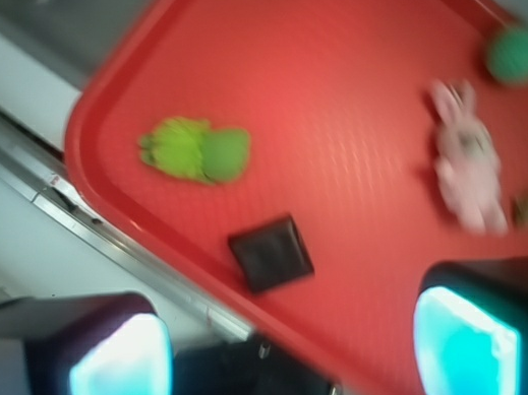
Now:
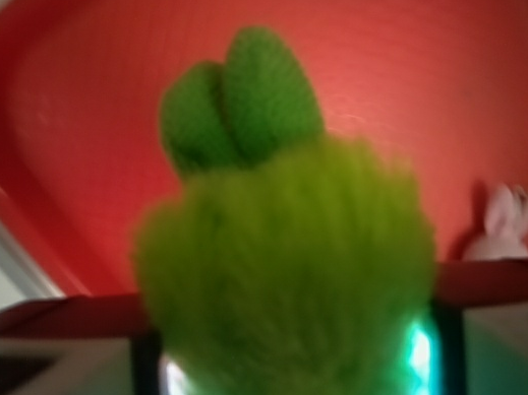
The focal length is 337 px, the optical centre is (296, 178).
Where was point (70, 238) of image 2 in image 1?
[173, 235]
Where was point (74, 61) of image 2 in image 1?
[144, 116]
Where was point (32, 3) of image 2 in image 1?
[107, 89]
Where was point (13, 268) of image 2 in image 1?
[139, 272]
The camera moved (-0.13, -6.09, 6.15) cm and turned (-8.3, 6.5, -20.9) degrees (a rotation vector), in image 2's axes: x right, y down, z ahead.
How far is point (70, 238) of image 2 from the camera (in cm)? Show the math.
Match in image 1: (173, 235)
Lens distortion: too large to triangulate
Depth ≈ 16.3 cm
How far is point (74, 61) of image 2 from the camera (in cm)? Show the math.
Match in image 1: (144, 116)
Lens distortion: too large to triangulate
Depth ≈ 14.8 cm
